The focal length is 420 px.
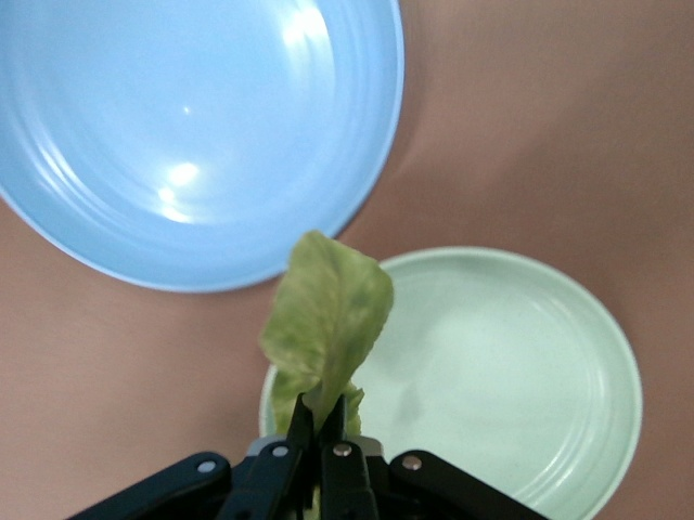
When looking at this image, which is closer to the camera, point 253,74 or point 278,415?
point 278,415

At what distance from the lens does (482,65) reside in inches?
7.80

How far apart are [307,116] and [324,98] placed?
0.012m

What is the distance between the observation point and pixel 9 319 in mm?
242

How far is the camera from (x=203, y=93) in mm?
200

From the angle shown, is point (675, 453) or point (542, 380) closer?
point (542, 380)

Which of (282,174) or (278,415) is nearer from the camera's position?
(278,415)

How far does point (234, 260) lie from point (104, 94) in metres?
0.103

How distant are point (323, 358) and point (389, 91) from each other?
0.390ft

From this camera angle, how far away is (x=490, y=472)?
0.240 m

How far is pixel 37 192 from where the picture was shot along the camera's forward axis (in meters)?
0.207

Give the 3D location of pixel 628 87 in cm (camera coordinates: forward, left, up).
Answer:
(19.8, -13.3, 8.3)

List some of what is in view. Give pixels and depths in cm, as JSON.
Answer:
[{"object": "blue plate", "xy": [185, 130], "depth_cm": 20.6}, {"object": "lettuce", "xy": [323, 325], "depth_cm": 15.6}, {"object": "mint green plate", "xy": [510, 368], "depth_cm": 22.1}]

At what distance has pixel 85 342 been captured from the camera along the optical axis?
0.800 ft

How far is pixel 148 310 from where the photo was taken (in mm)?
236

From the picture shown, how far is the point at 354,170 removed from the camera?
0.636 feet

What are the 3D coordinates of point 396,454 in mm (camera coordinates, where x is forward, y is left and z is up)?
(240, -27, -111)

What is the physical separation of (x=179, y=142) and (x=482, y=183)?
15.3 centimetres
